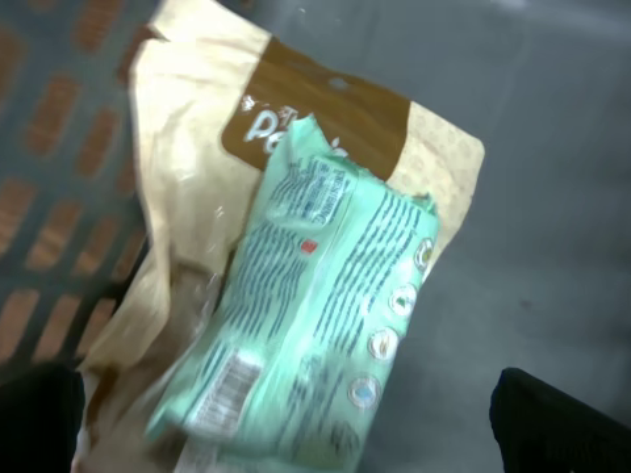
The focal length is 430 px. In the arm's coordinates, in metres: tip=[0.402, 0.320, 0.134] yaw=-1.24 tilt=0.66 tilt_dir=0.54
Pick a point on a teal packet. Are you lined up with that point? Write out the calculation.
Teal packet: at (272, 394)
Going straight down, the gripper lands at: (303, 362)
Offset right in the image ~ -0.010 m
Offset up in the image ~ -0.010 m
Image right, in the arm's axes = (cos(yaw), sin(yaw)) = (cos(-1.24), sin(-1.24)) = (0.325, -0.946)
Image up, in the arm's axes = (-sin(yaw), cos(yaw)) = (0.946, 0.325)
Move = offset right * image right + offset up * image up = -0.010 * (0.325, -0.946) + (-0.010) * (0.946, 0.325) = (-0.013, 0.006) m
New position = tip + move = (0.402, 0.320) + (-0.013, 0.006) = (0.389, 0.326) m
Distance to move = sqrt((-0.013)**2 + 0.006**2) = 0.014 m
Lined up (within 0.02 m)? 0.014 < 0.02, so yes
